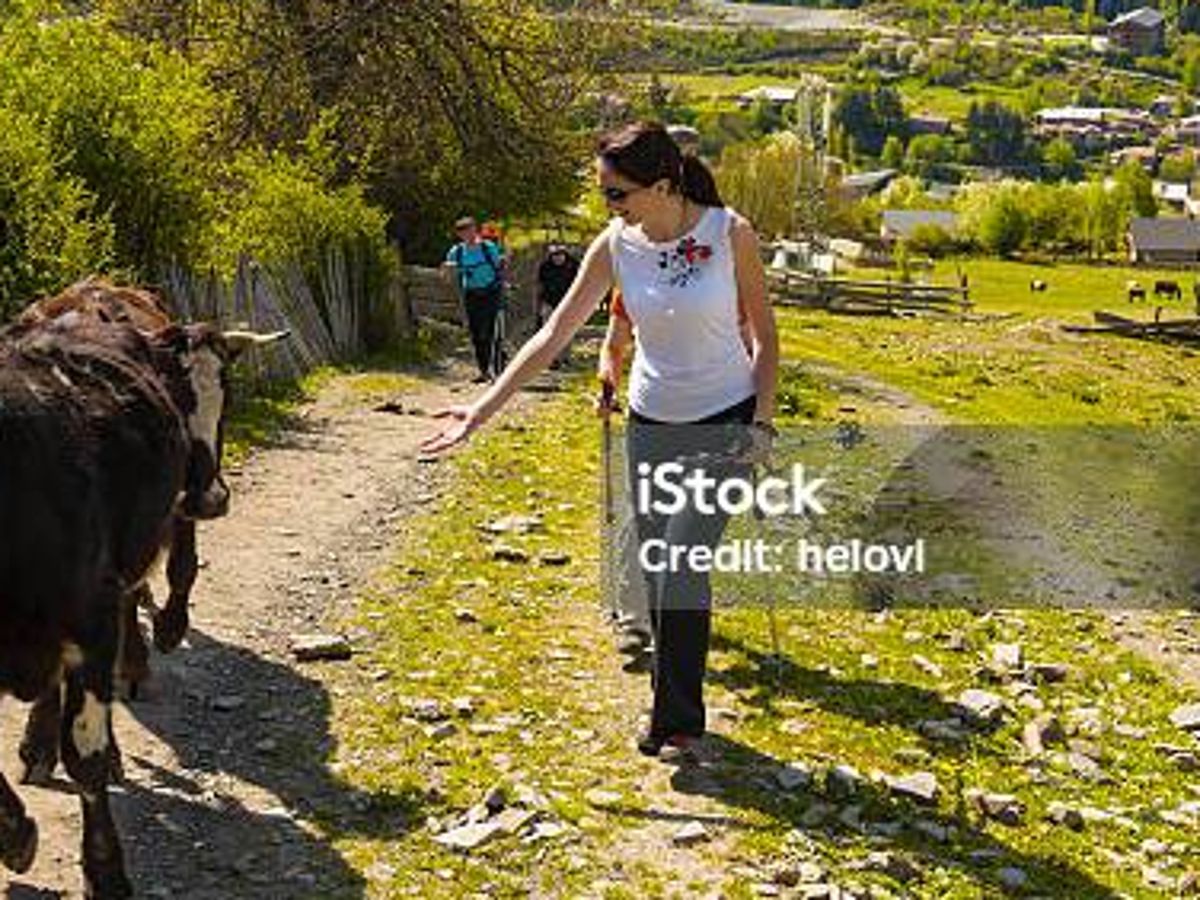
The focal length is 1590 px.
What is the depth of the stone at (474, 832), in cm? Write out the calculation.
Endpoints: (434, 841), (506, 817)
True span ≈ 33.6 cm
Span in the image = sqrt((506 - 434)^2 + (841 - 817)^2) = 76 px
Depth = focal length * true span / span in the image = 1590 * 33.6 / 76 = 702.9 cm
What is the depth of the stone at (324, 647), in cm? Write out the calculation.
Endpoints: (289, 650), (352, 646)
True span ≈ 37.5 cm
Span in the image = sqrt((352 - 289)^2 + (650 - 646)^2) = 63 px
Depth = focal length * true span / span in the image = 1590 * 37.5 / 63 = 946.4 cm
